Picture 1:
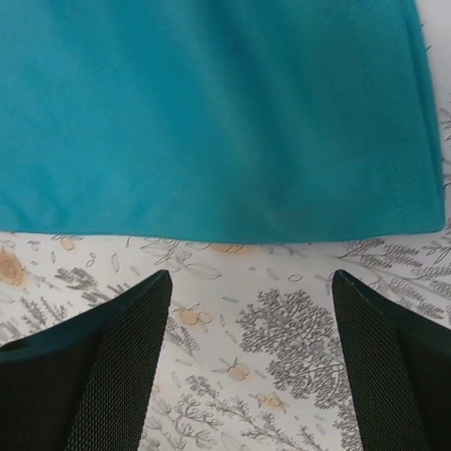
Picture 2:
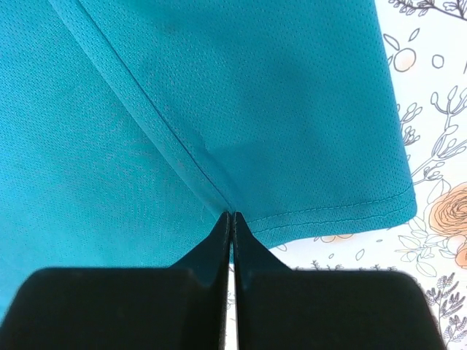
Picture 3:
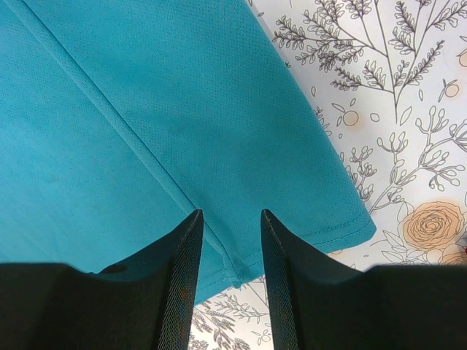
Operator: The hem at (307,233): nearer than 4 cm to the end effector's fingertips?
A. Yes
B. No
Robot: B.
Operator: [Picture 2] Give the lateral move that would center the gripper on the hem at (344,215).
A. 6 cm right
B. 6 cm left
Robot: A.
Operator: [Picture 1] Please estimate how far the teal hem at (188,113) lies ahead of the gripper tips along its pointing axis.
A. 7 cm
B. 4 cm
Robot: A.
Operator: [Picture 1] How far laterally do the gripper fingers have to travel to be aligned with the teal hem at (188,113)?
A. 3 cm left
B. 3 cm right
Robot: A.
